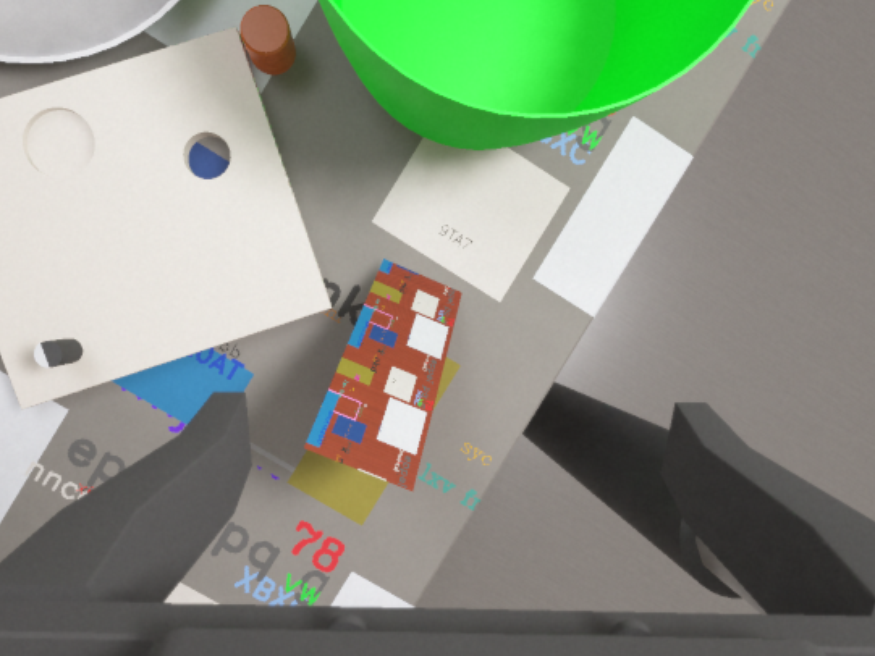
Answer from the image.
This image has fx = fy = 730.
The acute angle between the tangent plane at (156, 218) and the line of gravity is 90°.
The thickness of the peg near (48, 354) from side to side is 1.6 centimetres.
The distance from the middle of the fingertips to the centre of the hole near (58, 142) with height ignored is 23.9 centimetres.
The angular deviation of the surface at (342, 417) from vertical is 38°.
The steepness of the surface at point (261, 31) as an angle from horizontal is 0°.
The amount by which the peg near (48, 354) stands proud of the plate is 3.1 centimetres.
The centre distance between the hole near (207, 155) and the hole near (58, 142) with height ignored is 8.9 centimetres.
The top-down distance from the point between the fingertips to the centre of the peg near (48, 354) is 20.2 centimetres.
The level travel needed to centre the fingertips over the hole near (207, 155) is 16.5 centimetres.
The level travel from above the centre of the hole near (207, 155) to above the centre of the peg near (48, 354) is 14.8 centimetres.
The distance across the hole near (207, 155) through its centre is 2.9 centimetres.
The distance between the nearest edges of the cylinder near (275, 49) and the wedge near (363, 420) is 13.3 centimetres.
